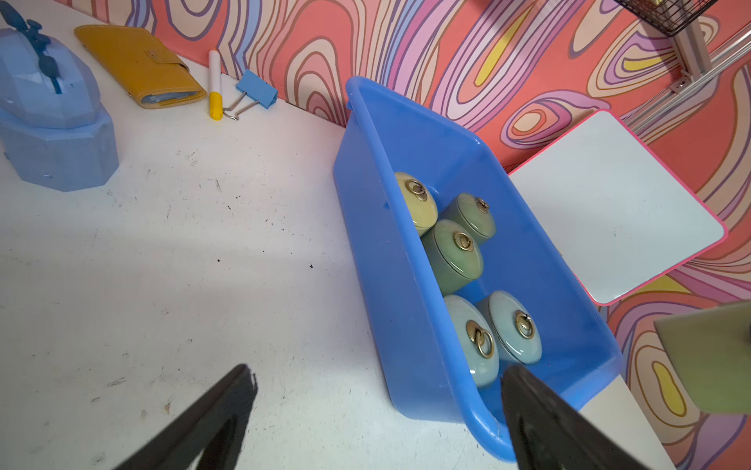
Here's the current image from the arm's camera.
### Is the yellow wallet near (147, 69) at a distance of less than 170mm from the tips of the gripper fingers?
No

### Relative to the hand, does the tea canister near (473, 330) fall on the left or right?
Right, no doubt.

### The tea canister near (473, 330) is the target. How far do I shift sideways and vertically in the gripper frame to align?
The gripper should go 88mm right and 96mm down.

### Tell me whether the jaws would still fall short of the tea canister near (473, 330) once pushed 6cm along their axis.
Yes

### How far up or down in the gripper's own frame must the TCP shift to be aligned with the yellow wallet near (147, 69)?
Move the gripper 107mm up.

